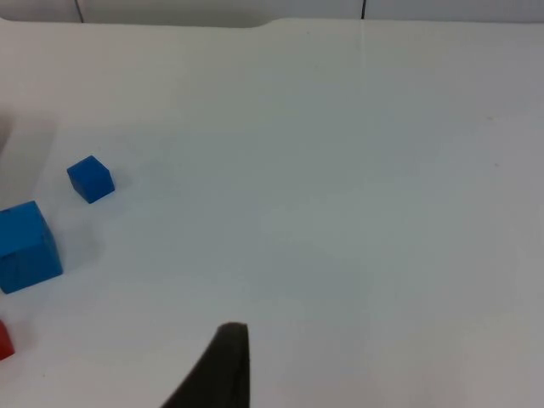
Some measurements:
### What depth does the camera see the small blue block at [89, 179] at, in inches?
19.6 in.

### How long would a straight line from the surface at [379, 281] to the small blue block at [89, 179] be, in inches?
11.3 in.

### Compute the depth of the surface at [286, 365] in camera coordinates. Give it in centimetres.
40.6 cm.

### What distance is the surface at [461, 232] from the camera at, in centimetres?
49.1 cm.

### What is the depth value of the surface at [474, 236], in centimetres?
48.8 cm.

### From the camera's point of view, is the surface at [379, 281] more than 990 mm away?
No.

